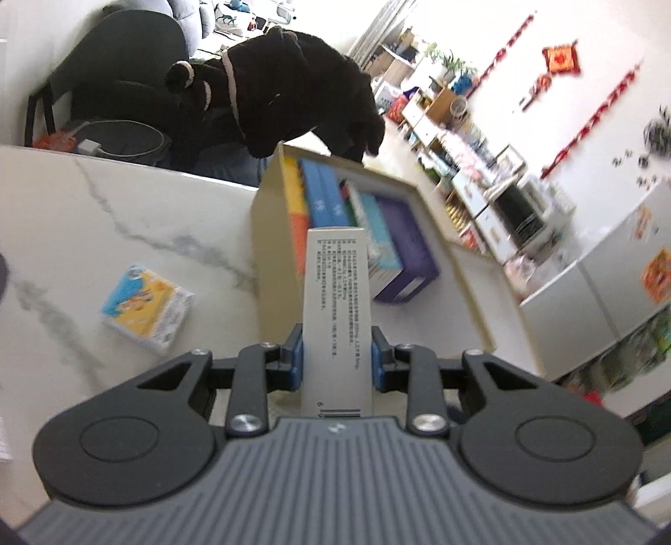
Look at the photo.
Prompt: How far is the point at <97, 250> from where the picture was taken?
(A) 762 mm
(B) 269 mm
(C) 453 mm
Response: (B)

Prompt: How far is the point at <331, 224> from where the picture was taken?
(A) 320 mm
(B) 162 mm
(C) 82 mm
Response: (A)

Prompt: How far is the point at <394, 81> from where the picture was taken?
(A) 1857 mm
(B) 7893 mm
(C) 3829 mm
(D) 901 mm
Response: (C)

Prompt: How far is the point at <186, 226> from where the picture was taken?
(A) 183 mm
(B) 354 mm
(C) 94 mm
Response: (B)

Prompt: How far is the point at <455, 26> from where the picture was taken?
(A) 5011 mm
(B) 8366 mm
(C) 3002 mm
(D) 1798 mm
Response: (C)

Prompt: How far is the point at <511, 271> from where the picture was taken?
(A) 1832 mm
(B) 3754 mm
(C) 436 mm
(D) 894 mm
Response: (A)

